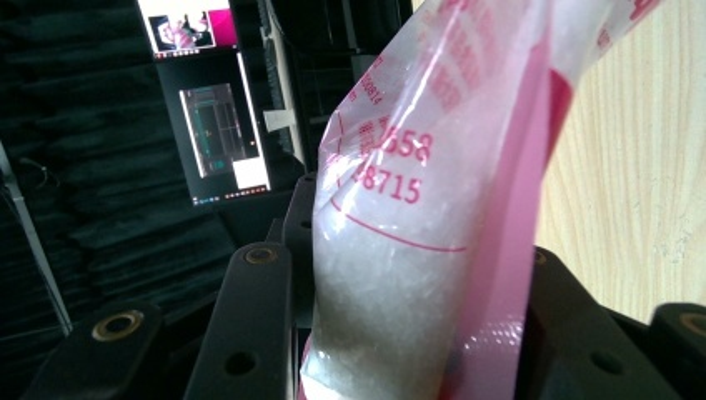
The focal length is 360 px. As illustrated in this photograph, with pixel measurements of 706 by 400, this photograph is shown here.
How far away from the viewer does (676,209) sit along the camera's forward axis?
0.216m

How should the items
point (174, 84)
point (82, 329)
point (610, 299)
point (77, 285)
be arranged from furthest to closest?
1. point (77, 285)
2. point (174, 84)
3. point (610, 299)
4. point (82, 329)

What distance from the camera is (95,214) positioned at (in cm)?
220.0

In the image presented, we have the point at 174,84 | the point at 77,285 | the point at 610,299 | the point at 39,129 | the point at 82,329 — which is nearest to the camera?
the point at 82,329

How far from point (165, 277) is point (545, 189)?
8.118ft

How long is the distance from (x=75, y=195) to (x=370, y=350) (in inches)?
105.88

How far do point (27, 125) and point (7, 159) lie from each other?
226 mm

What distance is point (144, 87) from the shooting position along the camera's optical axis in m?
2.120

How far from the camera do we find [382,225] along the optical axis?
0.066 metres

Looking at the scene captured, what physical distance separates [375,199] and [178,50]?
2.162 meters

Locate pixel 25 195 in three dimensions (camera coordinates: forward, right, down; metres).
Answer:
(2.131, -1.944, -0.028)

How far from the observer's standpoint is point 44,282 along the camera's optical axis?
2216 mm

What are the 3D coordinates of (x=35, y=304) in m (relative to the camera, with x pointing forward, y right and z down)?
(2.232, -1.974, 0.645)

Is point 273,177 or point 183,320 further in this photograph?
point 273,177

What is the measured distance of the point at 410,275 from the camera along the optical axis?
0.066m

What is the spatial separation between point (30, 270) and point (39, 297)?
177 millimetres

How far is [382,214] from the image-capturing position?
0.066 meters

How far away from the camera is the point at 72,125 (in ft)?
6.918

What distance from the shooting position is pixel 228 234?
224.8 cm

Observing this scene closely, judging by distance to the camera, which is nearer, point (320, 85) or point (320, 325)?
point (320, 325)

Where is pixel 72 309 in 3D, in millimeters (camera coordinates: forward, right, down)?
(2265, -1773, 687)

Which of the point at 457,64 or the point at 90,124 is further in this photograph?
the point at 90,124

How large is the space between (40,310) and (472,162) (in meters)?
3.022
